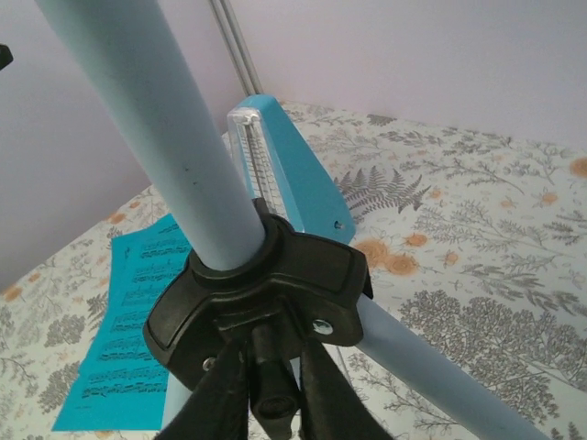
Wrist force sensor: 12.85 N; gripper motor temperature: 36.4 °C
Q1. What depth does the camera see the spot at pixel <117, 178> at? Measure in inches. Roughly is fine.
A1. 30 inches.

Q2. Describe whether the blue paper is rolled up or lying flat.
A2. Lying flat

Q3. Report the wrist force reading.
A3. The wrist force sensor reads 12.85 N.

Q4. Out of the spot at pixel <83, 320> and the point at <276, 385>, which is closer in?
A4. The point at <276, 385>.

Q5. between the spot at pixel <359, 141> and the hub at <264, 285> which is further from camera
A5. The spot at pixel <359, 141>.

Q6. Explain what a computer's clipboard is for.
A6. It temporarily holds copied or cut data so that it can be pasted elsewhere.

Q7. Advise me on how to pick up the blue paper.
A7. Gently by an edge, without creasing it

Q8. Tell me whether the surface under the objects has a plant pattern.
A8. Yes, the surface is decorated with leaves and plants.

